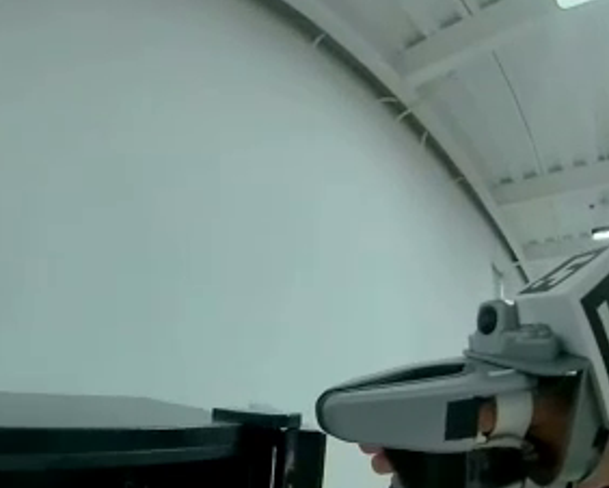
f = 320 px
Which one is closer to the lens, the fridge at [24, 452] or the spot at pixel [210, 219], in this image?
the fridge at [24, 452]
